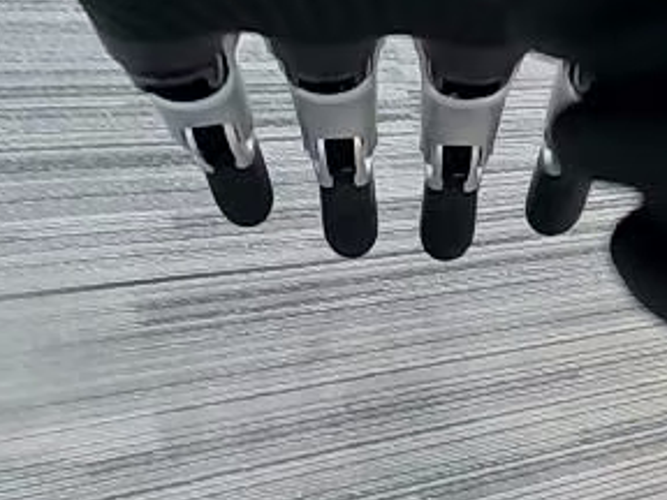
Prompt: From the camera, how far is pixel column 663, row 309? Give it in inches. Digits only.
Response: 2.3

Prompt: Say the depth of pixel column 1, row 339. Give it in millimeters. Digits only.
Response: 562

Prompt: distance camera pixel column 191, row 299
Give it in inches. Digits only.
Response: 23.4

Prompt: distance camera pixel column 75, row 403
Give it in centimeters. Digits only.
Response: 55.5

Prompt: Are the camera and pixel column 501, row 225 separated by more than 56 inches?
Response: no

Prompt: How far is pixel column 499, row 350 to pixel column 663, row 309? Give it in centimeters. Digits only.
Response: 60.2

